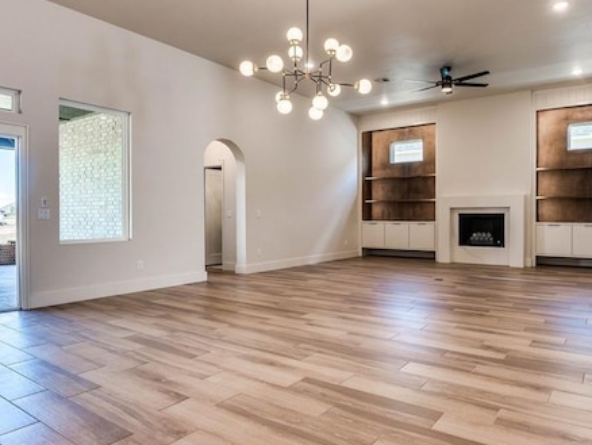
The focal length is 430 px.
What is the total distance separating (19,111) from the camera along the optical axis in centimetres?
507

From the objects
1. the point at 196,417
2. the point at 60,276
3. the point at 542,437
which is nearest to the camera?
the point at 542,437

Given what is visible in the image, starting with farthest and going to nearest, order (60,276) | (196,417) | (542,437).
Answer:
(60,276), (196,417), (542,437)

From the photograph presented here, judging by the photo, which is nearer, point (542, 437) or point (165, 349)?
point (542, 437)

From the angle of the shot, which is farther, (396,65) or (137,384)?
(396,65)

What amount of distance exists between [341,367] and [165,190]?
4.35 meters

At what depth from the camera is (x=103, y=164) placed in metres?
6.00

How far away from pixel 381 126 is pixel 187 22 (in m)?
5.59

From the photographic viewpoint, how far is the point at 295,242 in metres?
8.60

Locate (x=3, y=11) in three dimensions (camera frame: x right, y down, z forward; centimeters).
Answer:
(-306, -223, 491)

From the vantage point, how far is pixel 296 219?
861 cm

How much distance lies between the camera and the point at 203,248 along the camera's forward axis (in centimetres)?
698

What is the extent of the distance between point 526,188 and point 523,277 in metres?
2.27

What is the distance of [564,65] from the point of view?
6763 millimetres

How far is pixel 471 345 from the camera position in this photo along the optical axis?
10.7ft

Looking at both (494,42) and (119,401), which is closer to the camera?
(119,401)

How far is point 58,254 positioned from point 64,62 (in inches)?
88.7

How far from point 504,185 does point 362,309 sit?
525 centimetres

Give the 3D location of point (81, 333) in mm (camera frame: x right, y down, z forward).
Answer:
(-1868, 979, 4059)

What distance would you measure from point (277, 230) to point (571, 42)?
562 centimetres

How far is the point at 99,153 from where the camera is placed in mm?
5979

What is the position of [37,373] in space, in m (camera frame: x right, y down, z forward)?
(-1.70, 1.00, 3.08)

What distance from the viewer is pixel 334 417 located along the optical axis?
2.23 meters
